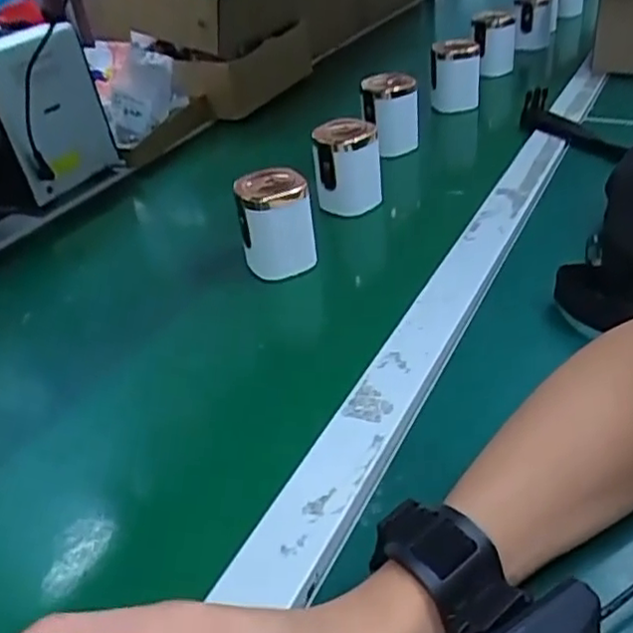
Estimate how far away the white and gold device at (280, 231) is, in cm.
54.1
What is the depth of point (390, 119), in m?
0.69
